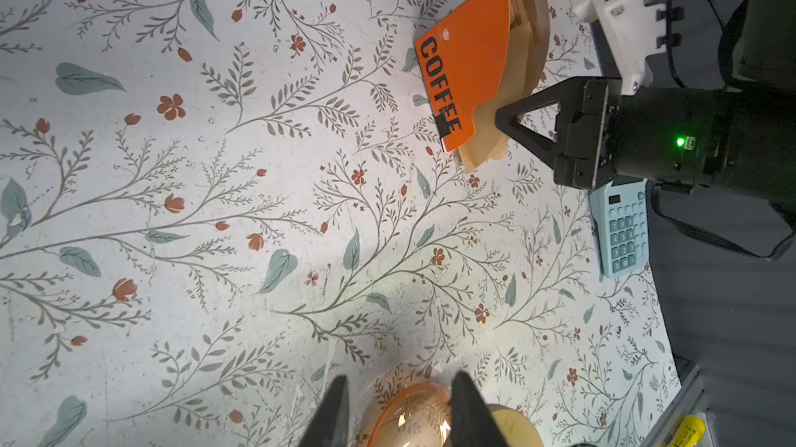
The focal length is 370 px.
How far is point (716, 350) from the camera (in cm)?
60.7
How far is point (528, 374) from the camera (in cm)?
39.9
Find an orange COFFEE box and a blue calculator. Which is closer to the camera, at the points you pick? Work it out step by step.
Orange COFFEE box: at (467, 75), depth ≈ 33.5 cm
Blue calculator: at (622, 230), depth ≈ 51.6 cm
Compare the depths: 33.5 < 51.6
Closer: orange COFFEE box
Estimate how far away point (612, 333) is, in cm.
49.8
